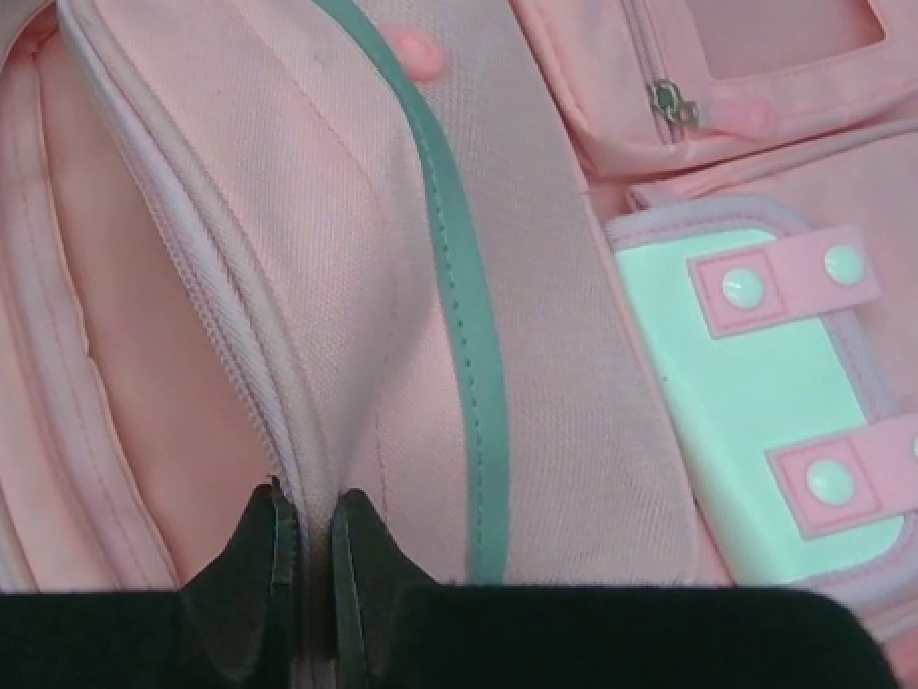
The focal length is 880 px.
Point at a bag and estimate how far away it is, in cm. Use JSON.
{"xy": [482, 184], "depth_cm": 21.9}
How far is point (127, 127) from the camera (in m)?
0.168
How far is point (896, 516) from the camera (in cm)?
23.1
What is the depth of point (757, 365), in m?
0.241
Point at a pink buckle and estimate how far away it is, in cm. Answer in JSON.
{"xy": [868, 474], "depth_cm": 23.4}
